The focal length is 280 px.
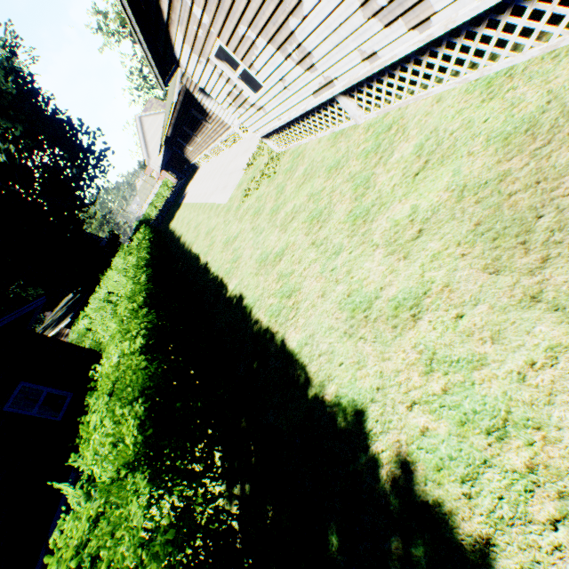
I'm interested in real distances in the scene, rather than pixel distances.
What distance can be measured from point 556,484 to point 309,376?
9.25 feet

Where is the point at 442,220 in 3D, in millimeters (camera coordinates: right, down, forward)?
(2116, -852, 3814)

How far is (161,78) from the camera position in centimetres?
961

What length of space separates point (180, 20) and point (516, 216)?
28.6ft

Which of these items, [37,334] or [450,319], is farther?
[37,334]

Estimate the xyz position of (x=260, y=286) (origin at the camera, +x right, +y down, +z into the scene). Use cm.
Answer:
(-61, 6, 715)

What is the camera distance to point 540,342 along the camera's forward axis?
2453 millimetres

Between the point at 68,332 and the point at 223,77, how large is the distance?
28734 mm

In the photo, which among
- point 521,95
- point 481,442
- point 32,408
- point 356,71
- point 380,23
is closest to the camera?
point 481,442

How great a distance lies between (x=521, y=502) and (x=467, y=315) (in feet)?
5.22

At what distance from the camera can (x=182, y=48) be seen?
820 centimetres

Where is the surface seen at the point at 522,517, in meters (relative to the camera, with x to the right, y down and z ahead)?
(1.74, 1.70, 2.08)

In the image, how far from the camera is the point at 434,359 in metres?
3.07

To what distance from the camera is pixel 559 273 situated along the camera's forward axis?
257 centimetres

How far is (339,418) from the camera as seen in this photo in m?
3.65

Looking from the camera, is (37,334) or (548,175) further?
(37,334)

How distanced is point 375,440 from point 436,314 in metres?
1.58

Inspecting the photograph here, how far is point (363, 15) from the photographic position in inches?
179

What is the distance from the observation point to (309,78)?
6.51m

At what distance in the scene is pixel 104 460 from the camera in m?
3.24

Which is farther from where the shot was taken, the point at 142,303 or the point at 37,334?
the point at 37,334

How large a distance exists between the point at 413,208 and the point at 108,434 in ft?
16.2

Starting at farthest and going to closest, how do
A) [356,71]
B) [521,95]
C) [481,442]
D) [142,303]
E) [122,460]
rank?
[142,303]
[356,71]
[521,95]
[122,460]
[481,442]
